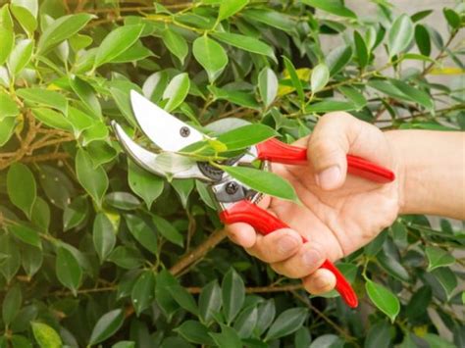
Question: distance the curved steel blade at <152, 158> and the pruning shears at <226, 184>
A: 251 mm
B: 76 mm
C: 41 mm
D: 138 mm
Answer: B

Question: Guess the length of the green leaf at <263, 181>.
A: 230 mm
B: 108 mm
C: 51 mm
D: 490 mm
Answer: C

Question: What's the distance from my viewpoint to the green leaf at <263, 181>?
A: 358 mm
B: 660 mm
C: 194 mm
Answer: B

